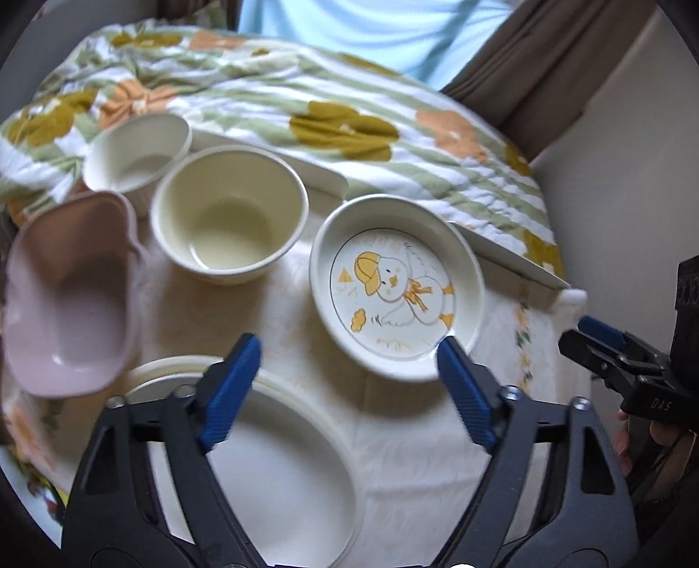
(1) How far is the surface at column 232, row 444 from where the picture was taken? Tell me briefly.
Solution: It's roughly 14.2 cm from the lens.
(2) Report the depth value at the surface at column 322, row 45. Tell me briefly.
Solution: 93.7 cm, roughly.
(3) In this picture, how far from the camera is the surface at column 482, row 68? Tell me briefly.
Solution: The surface at column 482, row 68 sits about 79.5 cm away.
